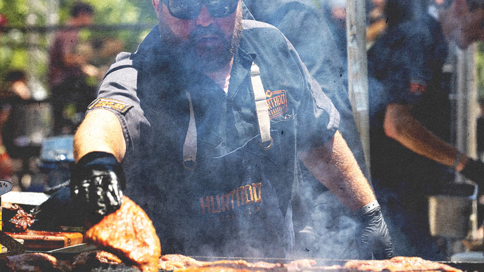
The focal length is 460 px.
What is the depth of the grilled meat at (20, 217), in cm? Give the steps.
Opposite edges: (2, 218), (34, 218)
Real size ≈ 19.8 cm
Apparent size = 34 - 2 = 32 px
Depth = focal length × real size / apparent size = 460 × 19.8 / 32 = 284.6 cm
